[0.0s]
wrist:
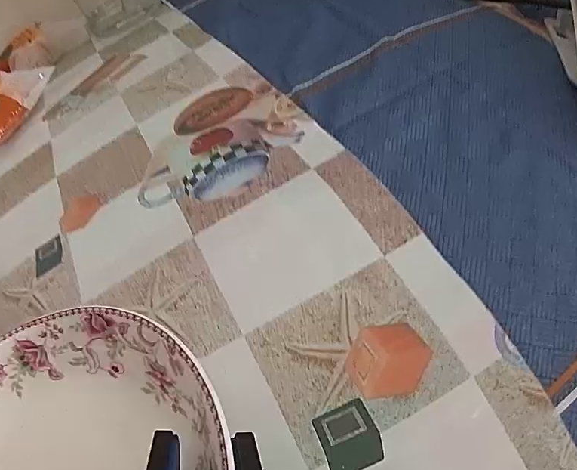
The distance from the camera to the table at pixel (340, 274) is 7.4 inches.
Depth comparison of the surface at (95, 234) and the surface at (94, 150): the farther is the surface at (94, 150).
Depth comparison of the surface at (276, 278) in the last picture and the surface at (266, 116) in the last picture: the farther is the surface at (266, 116) in the last picture.
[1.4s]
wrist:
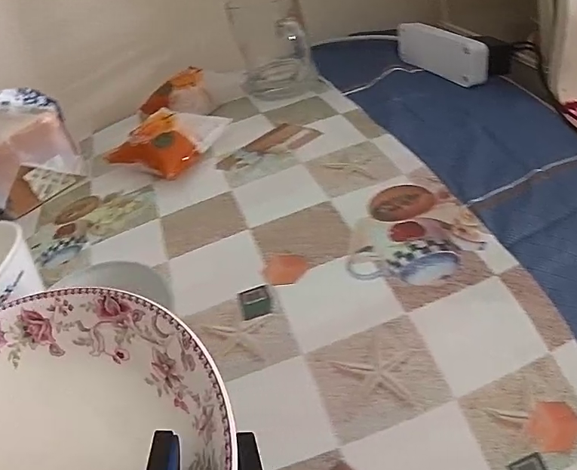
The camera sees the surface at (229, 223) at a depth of 14.3 inches.
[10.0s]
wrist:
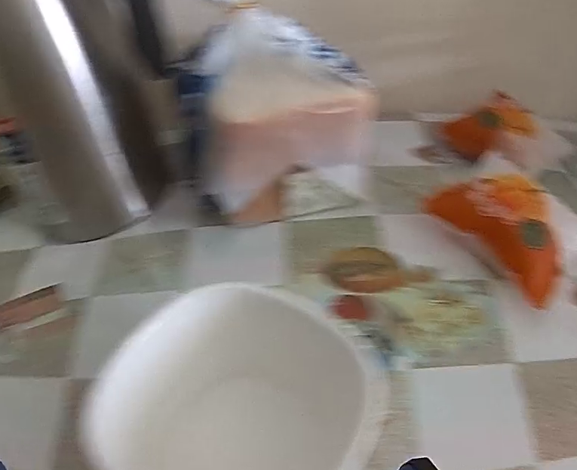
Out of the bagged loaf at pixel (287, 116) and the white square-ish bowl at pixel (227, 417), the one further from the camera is the bagged loaf.
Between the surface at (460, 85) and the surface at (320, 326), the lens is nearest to the surface at (320, 326).
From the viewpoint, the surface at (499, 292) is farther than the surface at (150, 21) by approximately 1.6 inches.
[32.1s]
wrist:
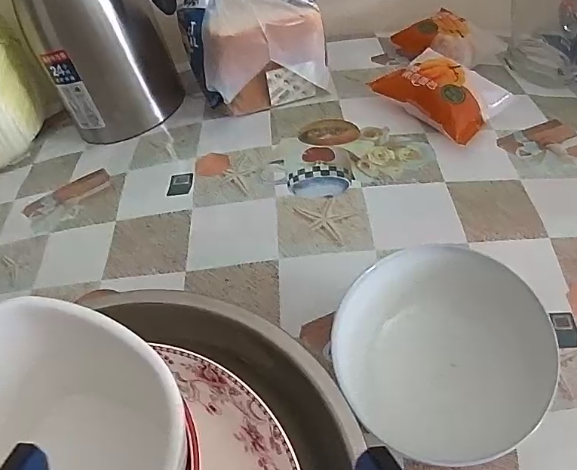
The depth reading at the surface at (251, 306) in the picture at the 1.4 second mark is 11.6 inches.
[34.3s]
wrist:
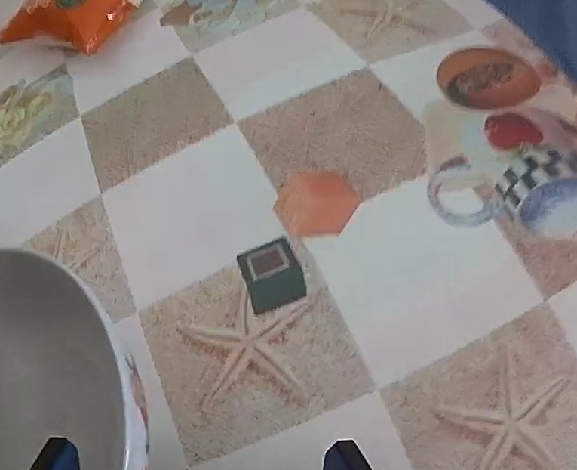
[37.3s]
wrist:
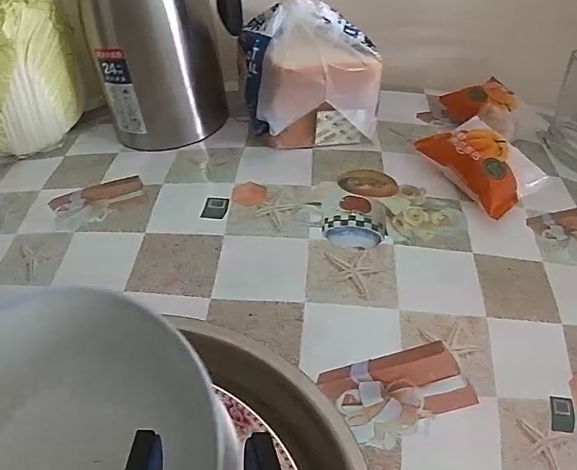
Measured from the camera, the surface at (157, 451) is 3.8 inches away.
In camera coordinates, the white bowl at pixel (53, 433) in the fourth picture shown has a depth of 5.7 inches.
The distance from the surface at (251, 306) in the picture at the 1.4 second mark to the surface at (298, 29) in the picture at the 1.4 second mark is 11.8 inches.
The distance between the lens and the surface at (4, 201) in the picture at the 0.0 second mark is 11.8 inches.
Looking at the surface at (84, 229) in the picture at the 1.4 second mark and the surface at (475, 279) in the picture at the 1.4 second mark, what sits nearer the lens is the surface at (475, 279) in the picture at the 1.4 second mark.
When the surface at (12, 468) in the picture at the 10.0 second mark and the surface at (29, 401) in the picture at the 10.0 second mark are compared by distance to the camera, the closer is the surface at (12, 468) in the picture at the 10.0 second mark.
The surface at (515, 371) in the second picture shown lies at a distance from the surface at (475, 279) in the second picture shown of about 2.6 inches.
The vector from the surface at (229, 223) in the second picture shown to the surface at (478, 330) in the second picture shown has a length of 8.0 inches.
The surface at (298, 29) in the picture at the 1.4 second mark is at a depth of 17.5 inches.
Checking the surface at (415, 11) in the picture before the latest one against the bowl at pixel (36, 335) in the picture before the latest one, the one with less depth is the bowl at pixel (36, 335) in the picture before the latest one.
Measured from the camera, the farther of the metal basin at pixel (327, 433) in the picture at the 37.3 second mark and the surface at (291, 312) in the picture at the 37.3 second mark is the surface at (291, 312) in the picture at the 37.3 second mark.
